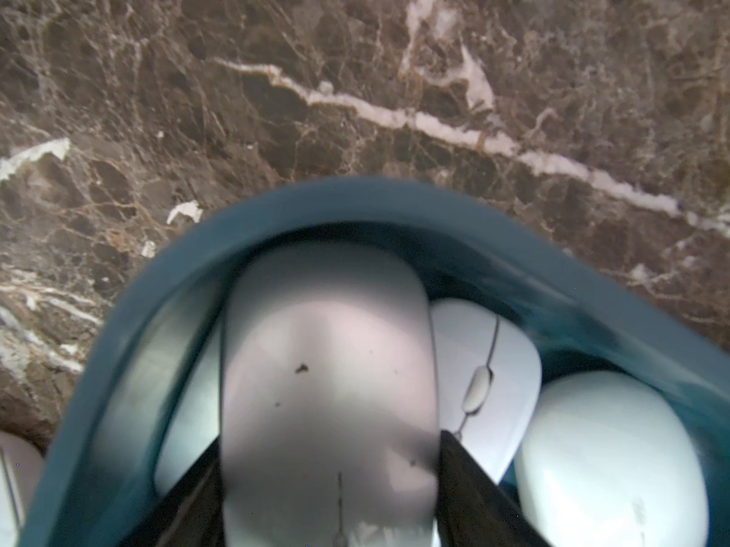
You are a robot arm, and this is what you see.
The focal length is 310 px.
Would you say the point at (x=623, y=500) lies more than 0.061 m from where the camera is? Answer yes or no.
yes
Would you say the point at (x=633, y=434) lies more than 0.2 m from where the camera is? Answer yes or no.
no
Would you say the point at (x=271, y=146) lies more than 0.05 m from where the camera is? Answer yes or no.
yes
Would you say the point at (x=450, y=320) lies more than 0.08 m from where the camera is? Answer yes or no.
yes
